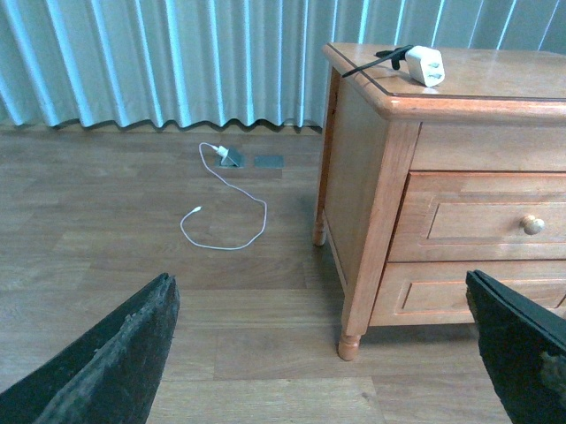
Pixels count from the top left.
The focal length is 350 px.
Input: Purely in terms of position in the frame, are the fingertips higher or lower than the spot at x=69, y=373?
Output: The fingertips are higher in the frame.
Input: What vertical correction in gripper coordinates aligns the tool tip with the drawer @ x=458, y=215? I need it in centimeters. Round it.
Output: Go 17 cm down.
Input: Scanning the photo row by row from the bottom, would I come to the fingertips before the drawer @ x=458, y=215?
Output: Yes.
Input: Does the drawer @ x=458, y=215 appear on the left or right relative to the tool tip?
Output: Right, judging by the image.
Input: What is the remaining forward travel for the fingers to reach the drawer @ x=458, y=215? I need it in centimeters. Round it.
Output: About 34 cm, forward only.
